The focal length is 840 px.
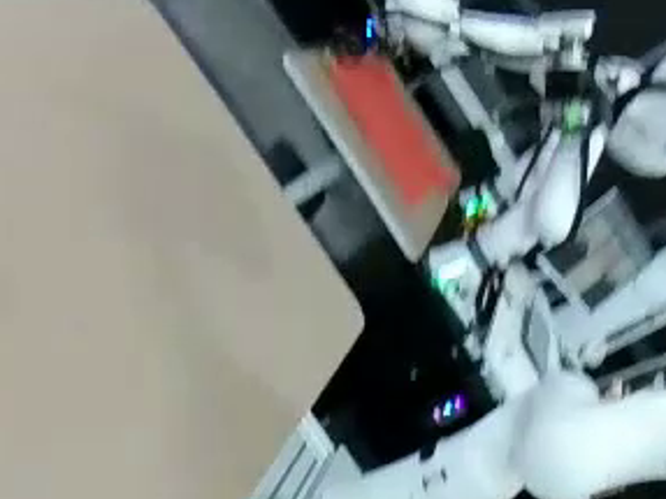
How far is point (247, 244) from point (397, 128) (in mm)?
1610

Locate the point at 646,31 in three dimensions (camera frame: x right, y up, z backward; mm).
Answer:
(1759, 1259, -4447)

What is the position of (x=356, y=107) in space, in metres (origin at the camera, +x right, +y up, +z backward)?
(0.066, 0.391, -2.305)

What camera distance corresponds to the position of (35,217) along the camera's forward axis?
0.72m

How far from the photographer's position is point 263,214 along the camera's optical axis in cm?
113.8

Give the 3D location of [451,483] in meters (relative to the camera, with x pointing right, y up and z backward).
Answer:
(0.154, -0.296, -1.040)

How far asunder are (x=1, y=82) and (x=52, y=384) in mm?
330

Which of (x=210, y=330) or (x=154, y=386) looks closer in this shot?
(x=154, y=386)

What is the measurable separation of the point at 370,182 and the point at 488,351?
0.53 metres

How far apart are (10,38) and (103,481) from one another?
489 mm

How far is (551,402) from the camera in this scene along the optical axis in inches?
39.61

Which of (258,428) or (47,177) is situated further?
(258,428)

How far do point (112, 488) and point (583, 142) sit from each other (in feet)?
2.57

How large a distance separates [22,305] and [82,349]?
0.07 m

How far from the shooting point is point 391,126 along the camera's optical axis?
253.5 cm

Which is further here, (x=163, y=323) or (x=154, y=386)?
(x=163, y=323)

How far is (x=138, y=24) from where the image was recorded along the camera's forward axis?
1.13 meters

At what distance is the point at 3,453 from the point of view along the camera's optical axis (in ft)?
1.78

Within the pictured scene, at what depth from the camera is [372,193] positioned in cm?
204.3

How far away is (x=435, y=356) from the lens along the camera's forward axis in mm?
2134

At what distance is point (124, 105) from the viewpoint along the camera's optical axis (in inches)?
38.16
